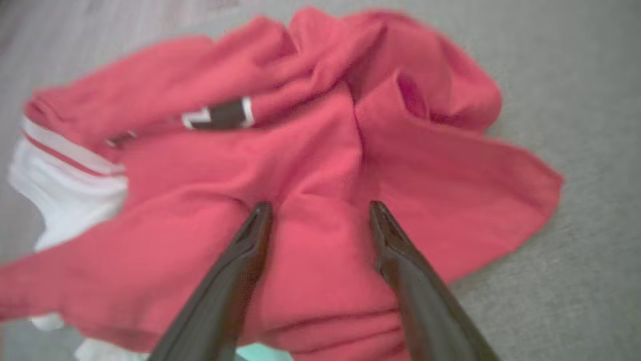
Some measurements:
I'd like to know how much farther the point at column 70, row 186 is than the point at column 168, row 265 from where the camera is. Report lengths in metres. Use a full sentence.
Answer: Seen from the camera, the point at column 70, row 186 lies further off than the point at column 168, row 265 by about 0.049 m.
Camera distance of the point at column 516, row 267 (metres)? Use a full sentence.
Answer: The estimated depth of the point at column 516, row 267 from the camera is 0.102 m.
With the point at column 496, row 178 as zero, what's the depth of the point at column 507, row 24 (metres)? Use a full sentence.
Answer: The depth offset of the point at column 507, row 24 relative to the point at column 496, row 178 is 0.056 m.
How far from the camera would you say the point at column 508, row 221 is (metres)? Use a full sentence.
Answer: Along the camera's viewing axis, the point at column 508, row 221 is 0.103 m out.
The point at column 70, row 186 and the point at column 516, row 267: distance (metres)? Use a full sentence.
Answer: Measured point to point, the point at column 70, row 186 and the point at column 516, row 267 are 0.232 m apart.
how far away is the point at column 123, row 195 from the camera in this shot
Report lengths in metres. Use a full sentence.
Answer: Relative to the camera, the point at column 123, row 195 sits at a depth of 0.129 m.
